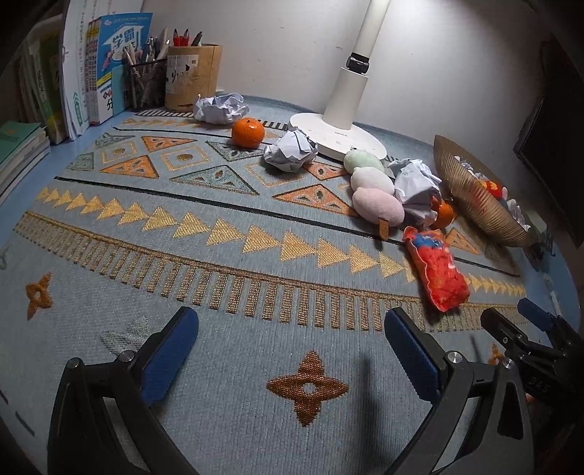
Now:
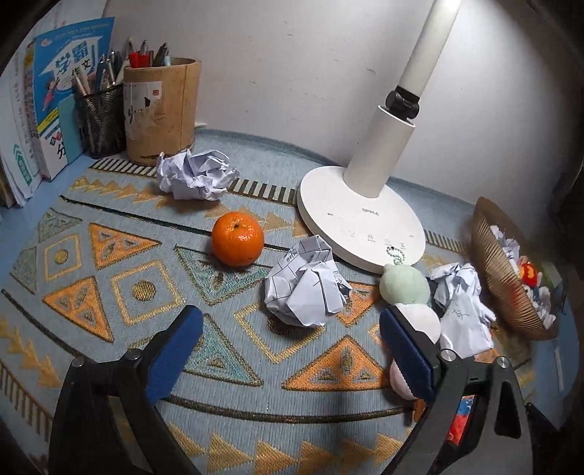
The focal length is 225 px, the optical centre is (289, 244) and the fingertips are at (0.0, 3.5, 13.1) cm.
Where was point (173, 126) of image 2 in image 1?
[203, 85]
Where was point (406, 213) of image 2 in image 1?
[371, 140]
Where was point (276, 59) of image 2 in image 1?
[273, 44]
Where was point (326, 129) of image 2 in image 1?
[310, 90]
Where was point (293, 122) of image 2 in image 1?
[287, 86]
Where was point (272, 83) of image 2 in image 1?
[271, 60]
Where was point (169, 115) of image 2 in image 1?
[201, 77]
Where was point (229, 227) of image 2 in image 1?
[242, 122]
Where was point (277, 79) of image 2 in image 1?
[274, 57]
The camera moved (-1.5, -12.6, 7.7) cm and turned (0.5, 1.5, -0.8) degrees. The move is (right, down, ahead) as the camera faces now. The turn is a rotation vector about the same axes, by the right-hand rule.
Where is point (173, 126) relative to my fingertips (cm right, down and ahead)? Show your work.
Same point in image 1: (203, 85)
Lens distortion: too large to triangulate
Estimated depth: about 19.4 cm
Right of the camera: about -12.5 cm
Down from the camera: about -12.7 cm
From the fingertips = (right, down, depth) - fingertips = (-12.5, -12.7, 19.4) - (0.0, 3.5, 13.1) = (-12.5, -16.2, 6.3) cm
Between the fingers? no
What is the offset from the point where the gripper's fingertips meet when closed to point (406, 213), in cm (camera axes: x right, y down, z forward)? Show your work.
Same point in image 1: (371, 140)
Lens distortion: too large to triangulate
Estimated depth: about 24.8 cm
Right of the camera: about 14.4 cm
Down from the camera: about -3.7 cm
From the fingertips = (right, down, depth) - fingertips = (14.4, -3.7, 24.8) - (0.0, 3.5, 13.1) = (14.4, -7.2, 11.7) cm
Between the fingers? no
